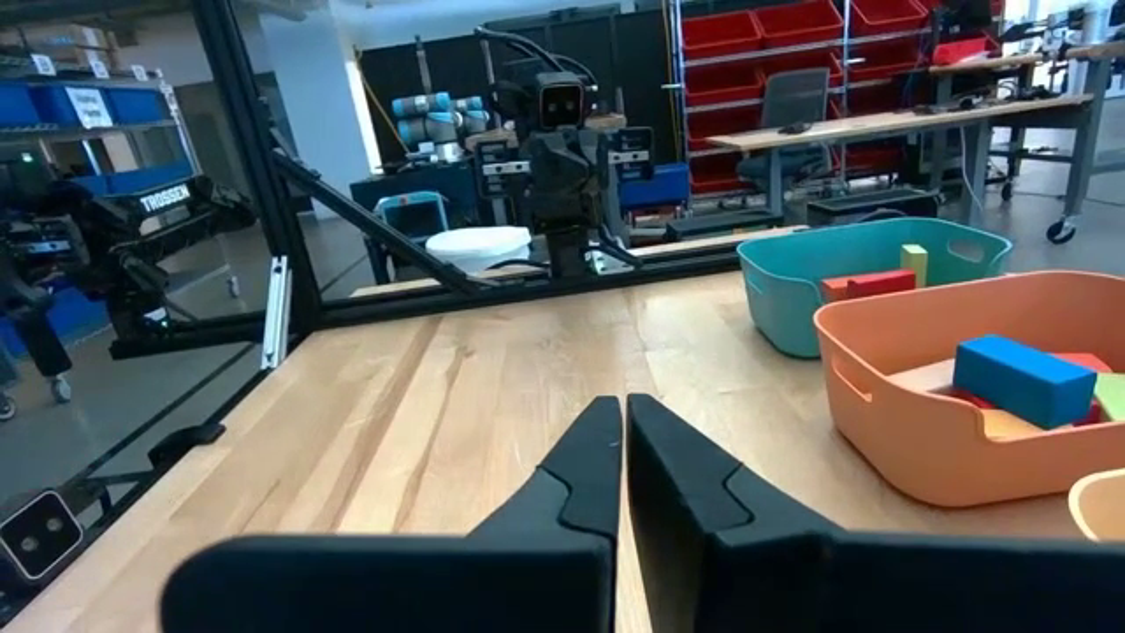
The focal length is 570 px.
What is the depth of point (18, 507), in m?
0.356
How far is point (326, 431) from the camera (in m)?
0.497
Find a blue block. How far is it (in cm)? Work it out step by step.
Position in the image: (1023, 377)
Edges: (1011, 413), (1034, 348)
Apparent size = √((1034 - 1011)² + (413 - 348)²) = 69 px
Physical size ≈ 4.1 cm
Depth = focal length · physical size / apparent size = 570 · 4.1 / 69 = 33.9 cm
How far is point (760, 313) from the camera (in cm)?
53.5
